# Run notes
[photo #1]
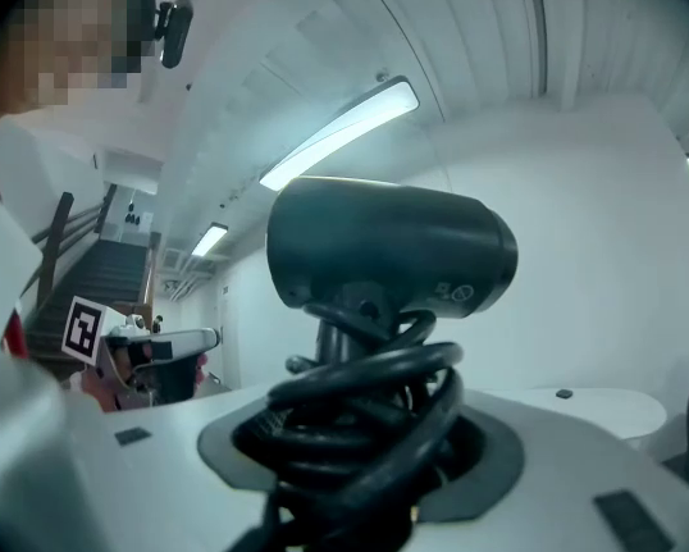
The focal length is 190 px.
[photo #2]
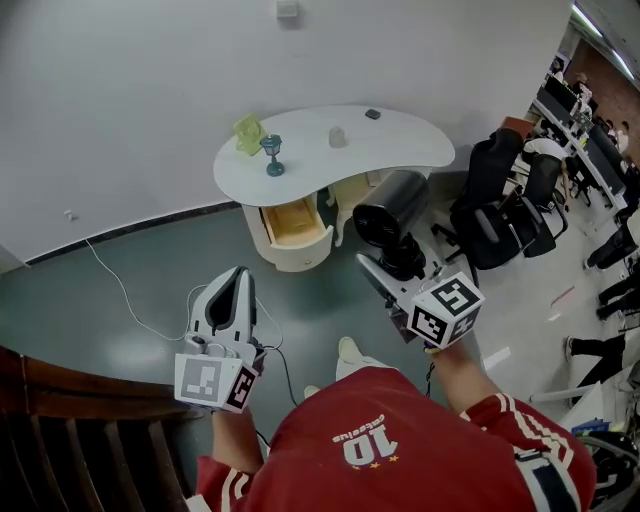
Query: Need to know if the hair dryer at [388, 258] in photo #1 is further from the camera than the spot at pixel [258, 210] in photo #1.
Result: No.
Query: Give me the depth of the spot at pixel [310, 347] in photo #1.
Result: 1.70 m or so.
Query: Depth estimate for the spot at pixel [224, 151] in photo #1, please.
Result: Around 1.46 m.
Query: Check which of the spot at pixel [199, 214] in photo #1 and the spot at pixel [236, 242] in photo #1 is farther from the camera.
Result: The spot at pixel [236, 242] in photo #1 is further away.
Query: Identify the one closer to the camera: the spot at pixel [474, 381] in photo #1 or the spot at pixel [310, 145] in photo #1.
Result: The spot at pixel [474, 381] in photo #1.
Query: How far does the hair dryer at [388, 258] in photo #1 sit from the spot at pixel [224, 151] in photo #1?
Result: Straight line: 2.10 m.
